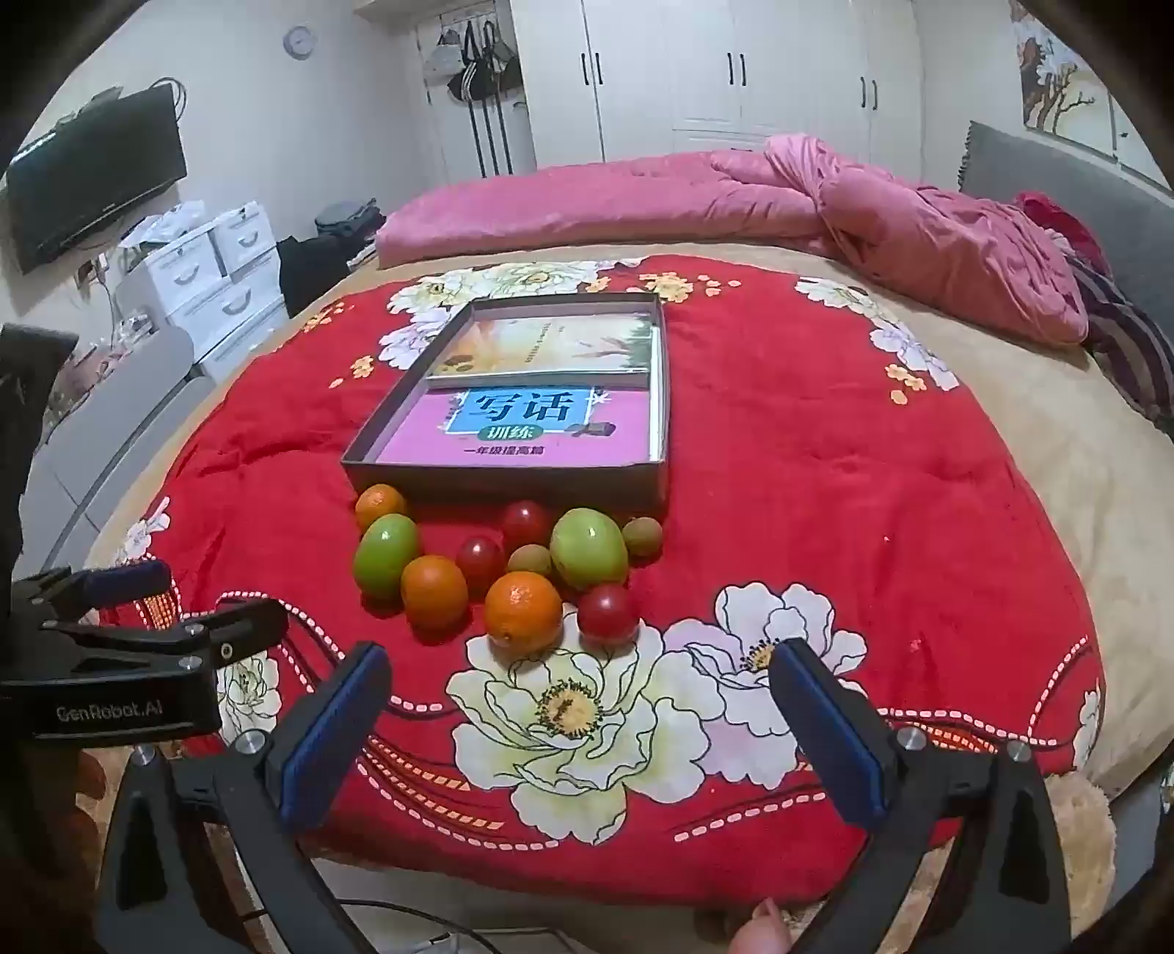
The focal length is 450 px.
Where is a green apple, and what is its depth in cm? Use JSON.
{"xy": [588, 551], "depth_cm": 23.5}
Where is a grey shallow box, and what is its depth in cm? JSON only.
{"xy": [637, 485], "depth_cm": 26.4}
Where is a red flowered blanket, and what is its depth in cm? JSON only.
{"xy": [850, 505], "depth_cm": 25.4}
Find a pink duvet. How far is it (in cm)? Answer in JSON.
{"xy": [850, 207], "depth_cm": 48.4}
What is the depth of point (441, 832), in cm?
17.3
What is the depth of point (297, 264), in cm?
127.5
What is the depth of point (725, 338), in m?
0.411
